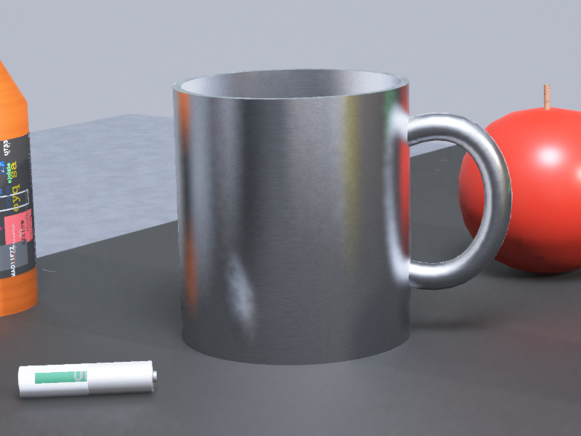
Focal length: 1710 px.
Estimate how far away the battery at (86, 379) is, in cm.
55.8
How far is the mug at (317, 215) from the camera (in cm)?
61.1
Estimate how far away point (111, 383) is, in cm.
56.2
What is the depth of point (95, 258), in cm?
76.4
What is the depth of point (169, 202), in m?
5.142
